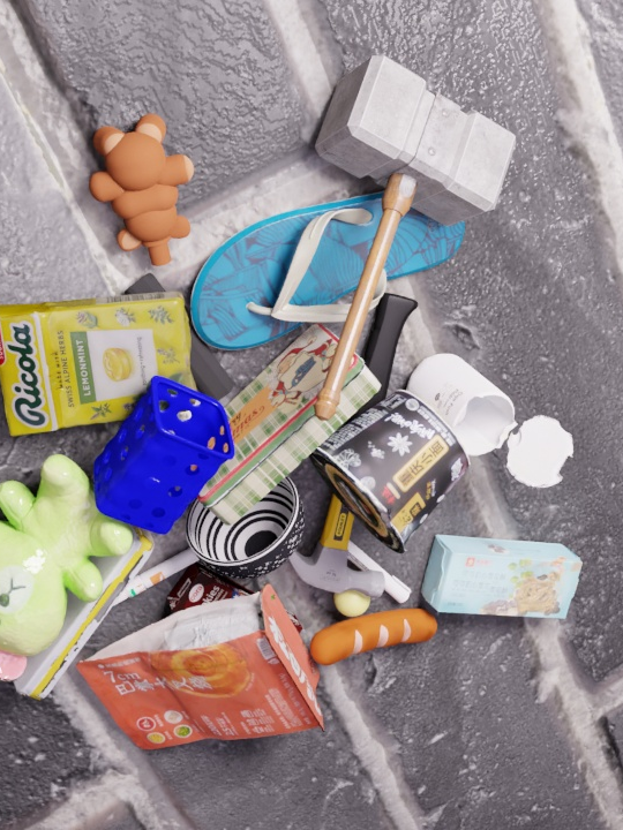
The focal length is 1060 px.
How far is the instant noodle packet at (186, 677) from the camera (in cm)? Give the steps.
Opposite edges: (107, 711), (309, 652)
Real size across the view ≈ 22.2 cm
Apparent size = √((309 − 107)² + (711 − 652)²) = 210 px
Depth = focal length × real size ÷ apparent size = 1060 × 22.2 ÷ 210 = 112.1 cm
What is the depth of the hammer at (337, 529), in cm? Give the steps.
Opposite edges: (385, 295), (379, 596)
Real size across the view ≈ 31.5 cm
Apparent size = √((385 − 379)² + (596 − 295)²) = 301 px
Depth = focal length × real size ÷ apparent size = 1060 × 31.5 ÷ 301 = 110.9 cm
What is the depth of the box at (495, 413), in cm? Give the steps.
Opposite edges: (409, 377), (562, 477)
Real size across the view ≈ 18.7 cm
Apparent size = √((562 − 409)² + (477 − 377)²) = 183 px
Depth = focal length × real size ÷ apparent size = 1060 × 18.7 ÷ 183 = 108.3 cm
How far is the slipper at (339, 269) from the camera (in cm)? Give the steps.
Opposite edges: (191, 320), (463, 222)
Real size across the view ≈ 27.9 cm
Apparent size = √((463 − 191)² + (320 − 222)²) = 289 px
Depth = focal length × real size ÷ apparent size = 1060 × 27.9 ÷ 289 = 102.3 cm
